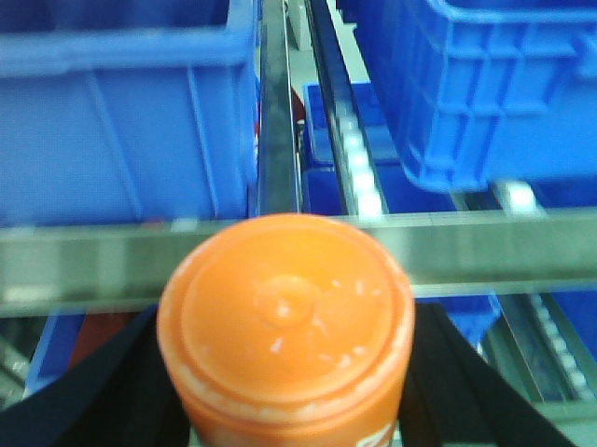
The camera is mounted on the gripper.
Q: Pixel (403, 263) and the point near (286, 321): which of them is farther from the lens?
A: pixel (403, 263)
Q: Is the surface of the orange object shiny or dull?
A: It is shiny, with bright reflections on it.
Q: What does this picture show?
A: A shiny, rounded orange object is close to the camera, with blue plastic bins and metal rails behind it.
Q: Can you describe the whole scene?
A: A glossy orange object with a rounded front fills the lower middle of the view, with dark parts on either side of it. Behind it are metal rails or beams running across and away from the camera. Blue plastic bins sit at the upper left and upper right, and more blue shows between the rails.
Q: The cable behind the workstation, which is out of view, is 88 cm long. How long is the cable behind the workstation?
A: The cable is 88 cm long.
